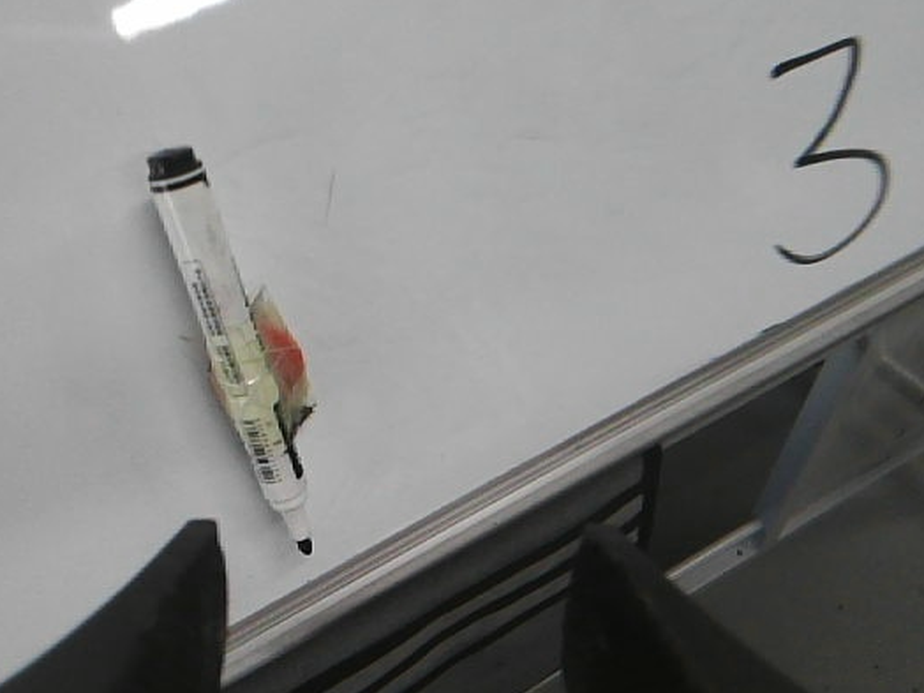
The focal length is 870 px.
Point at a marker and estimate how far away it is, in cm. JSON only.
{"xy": [177, 177], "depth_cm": 23.2}
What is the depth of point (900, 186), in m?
0.350
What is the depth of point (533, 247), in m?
0.305
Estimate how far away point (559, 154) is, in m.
0.298
